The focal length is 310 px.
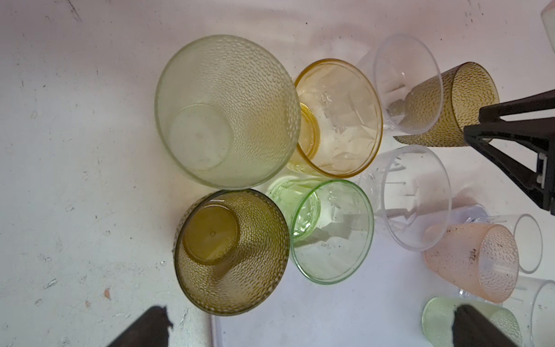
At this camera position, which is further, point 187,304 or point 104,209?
point 187,304

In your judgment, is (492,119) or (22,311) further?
(492,119)

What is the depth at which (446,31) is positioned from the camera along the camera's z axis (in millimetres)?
403

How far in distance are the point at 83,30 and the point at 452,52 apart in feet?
1.42

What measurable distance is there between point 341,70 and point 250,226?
0.14 m

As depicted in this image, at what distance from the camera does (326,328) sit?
31.5cm

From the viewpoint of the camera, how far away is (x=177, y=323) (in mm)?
262

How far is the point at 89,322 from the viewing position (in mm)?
240

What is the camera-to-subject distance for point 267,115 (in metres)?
0.22

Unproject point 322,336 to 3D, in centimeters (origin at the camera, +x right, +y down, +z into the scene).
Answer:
(4.7, 14.9, 31.3)

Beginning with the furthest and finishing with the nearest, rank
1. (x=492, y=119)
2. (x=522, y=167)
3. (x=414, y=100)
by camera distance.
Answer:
(x=414, y=100) → (x=492, y=119) → (x=522, y=167)

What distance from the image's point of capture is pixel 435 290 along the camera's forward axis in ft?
1.24

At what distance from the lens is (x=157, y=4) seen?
0.26 metres

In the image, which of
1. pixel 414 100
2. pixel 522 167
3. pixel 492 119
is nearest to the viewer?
pixel 522 167

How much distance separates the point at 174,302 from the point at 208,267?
3.4cm

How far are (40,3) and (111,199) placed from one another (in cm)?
13.9

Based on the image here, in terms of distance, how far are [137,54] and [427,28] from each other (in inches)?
13.95

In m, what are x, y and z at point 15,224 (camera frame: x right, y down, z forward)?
(-0.170, 0.030, 0.225)

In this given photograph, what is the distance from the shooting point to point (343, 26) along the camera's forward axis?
1.092ft

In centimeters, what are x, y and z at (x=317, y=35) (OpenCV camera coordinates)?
(4.4, -13.8, 31.9)

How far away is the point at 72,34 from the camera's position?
23.8cm

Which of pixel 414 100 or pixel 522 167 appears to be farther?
pixel 414 100

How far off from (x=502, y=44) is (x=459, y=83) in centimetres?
29.5
